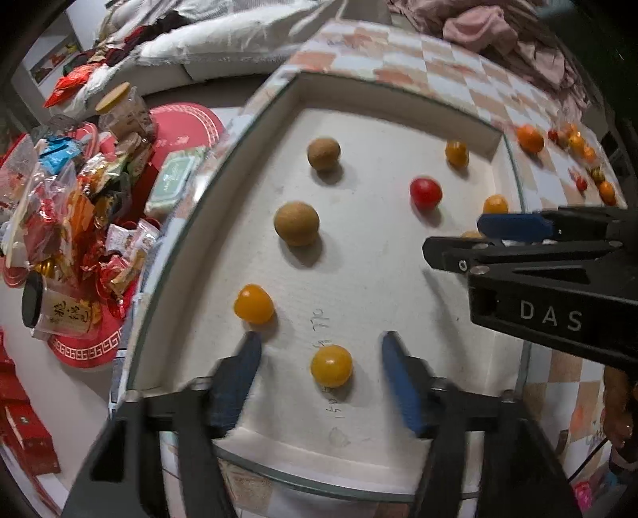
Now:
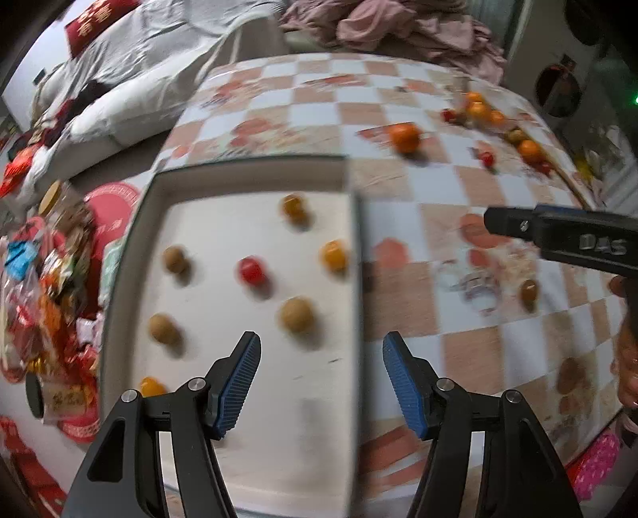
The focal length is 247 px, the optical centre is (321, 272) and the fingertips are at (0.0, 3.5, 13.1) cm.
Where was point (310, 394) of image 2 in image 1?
[466, 343]
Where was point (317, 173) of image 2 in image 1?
[471, 134]
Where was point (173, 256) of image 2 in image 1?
[328, 147]
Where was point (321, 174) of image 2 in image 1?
[474, 137]
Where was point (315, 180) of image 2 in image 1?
[466, 140]
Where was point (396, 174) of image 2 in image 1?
[523, 165]
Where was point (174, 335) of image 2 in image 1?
[315, 234]
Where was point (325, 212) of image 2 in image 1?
[478, 170]
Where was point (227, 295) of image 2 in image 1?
[391, 210]
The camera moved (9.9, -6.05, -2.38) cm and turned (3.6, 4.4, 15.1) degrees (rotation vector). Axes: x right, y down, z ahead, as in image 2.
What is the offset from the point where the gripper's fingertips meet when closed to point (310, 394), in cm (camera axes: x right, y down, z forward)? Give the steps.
Same point in image 1: (466, 343)
Lens distortion: too large to triangulate
Depth ≈ 16.2 cm
Right of the camera ≈ -0.8 cm
Down from the camera ≈ 8.8 cm
From the fingertips = (right, down, depth) - fingertips = (-0.8, 8.8, 16.2) - (0.0, 3.5, 13.1) = (-0.8, 5.3, 3.1) cm
Between the fingers? no
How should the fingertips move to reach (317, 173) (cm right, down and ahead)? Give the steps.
Same point in image 1: (471, 134)
Lens distortion: too large to triangulate
Depth ≈ 22.3 cm
Right of the camera ≈ -0.4 cm
Down from the camera ≈ -9.5 cm
From the fingertips = (right, down, depth) - fingertips = (-0.4, -9.5, 22.3) - (0.0, 3.5, 13.1) = (-0.4, -13.0, 9.2) cm
Between the fingers? no
